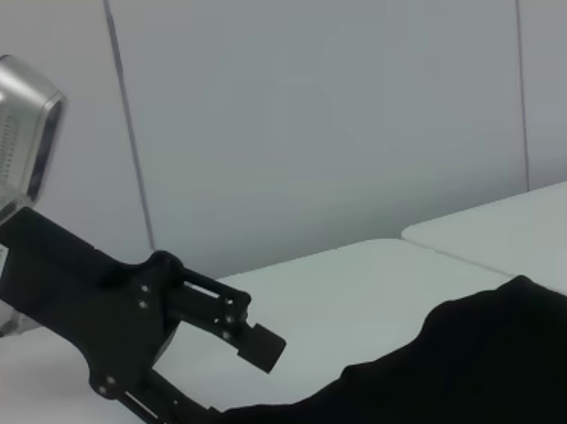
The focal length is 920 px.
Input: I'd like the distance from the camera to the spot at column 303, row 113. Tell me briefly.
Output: The distance from the camera to the spot at column 303, row 113 is 0.844 m.
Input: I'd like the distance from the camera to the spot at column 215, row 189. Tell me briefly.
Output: The distance from the camera to the spot at column 215, row 189 is 0.829 m.
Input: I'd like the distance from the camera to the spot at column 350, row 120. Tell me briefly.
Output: The distance from the camera to the spot at column 350, row 120 is 0.863 m.
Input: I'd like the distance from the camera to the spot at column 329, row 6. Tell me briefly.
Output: The distance from the camera to the spot at column 329, row 6 is 0.829 m.
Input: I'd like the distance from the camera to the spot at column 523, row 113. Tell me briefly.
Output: The distance from the camera to the spot at column 523, row 113 is 0.931 m.
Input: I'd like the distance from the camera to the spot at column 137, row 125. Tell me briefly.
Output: The distance from the camera to the spot at column 137, row 125 is 0.791 m.
